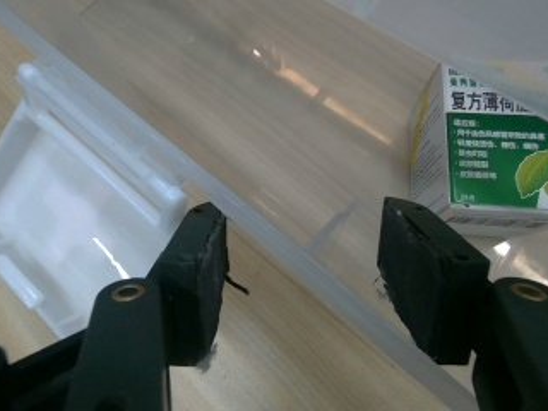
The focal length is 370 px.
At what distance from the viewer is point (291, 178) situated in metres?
0.189

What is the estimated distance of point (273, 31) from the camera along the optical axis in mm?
216

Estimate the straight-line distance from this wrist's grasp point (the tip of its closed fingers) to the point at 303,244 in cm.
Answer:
6.8

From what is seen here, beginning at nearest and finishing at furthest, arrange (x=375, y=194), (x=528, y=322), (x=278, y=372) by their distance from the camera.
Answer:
(x=528, y=322), (x=278, y=372), (x=375, y=194)

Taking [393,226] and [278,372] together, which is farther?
[278,372]

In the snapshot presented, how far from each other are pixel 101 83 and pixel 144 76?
2.5cm

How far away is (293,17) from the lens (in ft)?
0.715

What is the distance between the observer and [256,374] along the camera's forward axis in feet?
0.539

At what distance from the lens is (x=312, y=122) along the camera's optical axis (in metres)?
0.197

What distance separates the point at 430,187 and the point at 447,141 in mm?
21

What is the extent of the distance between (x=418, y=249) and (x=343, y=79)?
0.477 feet

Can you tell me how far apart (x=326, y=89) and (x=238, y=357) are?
14.3 cm

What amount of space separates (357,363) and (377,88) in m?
0.139

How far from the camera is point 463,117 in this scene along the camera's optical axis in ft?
0.456

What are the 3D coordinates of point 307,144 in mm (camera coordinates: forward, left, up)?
(194, -17, 32)

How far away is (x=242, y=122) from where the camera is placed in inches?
7.89

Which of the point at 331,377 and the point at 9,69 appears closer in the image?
the point at 331,377

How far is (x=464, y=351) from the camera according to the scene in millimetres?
76

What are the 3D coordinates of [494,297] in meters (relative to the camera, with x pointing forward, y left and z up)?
(0.068, -0.040, -0.017)

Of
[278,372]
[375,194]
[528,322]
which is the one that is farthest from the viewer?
[375,194]

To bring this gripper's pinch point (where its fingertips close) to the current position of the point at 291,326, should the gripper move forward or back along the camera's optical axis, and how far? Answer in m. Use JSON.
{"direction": "forward", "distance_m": 0.057}

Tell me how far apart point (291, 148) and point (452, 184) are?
85 mm

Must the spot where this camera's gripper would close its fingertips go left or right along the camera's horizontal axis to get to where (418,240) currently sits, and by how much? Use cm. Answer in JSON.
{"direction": "right", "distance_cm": 2.3}

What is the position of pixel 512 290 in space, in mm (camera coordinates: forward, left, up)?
(68, -44, -16)

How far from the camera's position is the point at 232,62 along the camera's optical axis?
21.2 cm

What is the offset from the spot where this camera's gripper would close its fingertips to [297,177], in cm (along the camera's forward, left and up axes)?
(7.7, -0.4, 2.1)
